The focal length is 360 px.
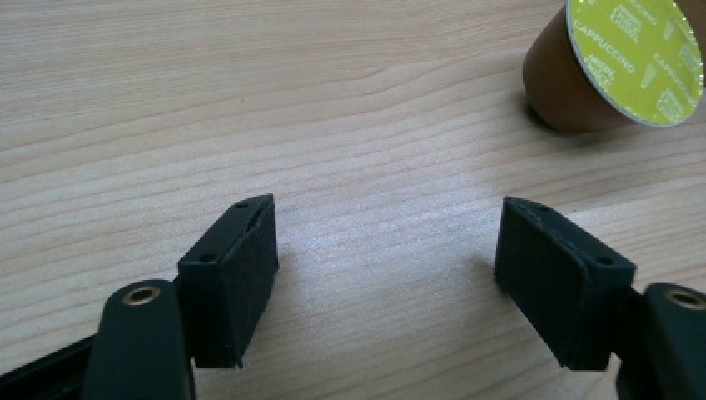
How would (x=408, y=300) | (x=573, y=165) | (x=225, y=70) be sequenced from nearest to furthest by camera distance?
(x=408, y=300), (x=573, y=165), (x=225, y=70)

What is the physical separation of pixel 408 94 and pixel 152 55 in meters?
0.111

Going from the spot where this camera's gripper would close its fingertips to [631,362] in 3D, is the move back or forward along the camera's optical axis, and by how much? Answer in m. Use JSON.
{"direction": "back", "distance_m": 0.056}

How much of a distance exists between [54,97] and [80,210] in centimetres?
5.8

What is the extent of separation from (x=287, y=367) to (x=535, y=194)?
0.314 ft

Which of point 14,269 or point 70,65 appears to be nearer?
point 14,269

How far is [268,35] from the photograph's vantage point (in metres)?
0.161

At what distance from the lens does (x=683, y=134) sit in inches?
5.35

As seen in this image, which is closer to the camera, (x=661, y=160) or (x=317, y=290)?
(x=317, y=290)

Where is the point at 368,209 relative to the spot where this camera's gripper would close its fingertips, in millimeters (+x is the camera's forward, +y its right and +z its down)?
(6, -4, -5)

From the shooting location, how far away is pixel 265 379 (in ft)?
0.311

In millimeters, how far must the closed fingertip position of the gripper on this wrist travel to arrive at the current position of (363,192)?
15

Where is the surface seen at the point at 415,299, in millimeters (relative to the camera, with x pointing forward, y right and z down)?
(105, 18, 29)

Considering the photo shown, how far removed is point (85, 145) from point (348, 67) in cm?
10.5

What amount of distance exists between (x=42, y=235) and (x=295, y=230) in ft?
0.262

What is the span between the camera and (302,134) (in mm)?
135

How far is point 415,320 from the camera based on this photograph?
0.102 m

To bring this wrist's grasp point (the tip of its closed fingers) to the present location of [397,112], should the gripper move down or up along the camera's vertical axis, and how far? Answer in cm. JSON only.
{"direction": "up", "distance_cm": 4.1}

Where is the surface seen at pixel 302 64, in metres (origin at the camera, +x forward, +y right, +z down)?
(0.153, -0.022, -0.058)

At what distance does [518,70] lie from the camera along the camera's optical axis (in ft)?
0.501

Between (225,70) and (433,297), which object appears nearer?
(433,297)

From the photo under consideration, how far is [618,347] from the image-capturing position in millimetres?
61

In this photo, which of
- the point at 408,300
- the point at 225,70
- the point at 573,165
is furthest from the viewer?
the point at 225,70

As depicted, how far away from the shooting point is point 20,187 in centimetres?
12.2

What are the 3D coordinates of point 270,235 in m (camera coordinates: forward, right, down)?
(0.089, -0.020, 0.009)

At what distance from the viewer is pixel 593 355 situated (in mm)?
64

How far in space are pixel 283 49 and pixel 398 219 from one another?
93mm
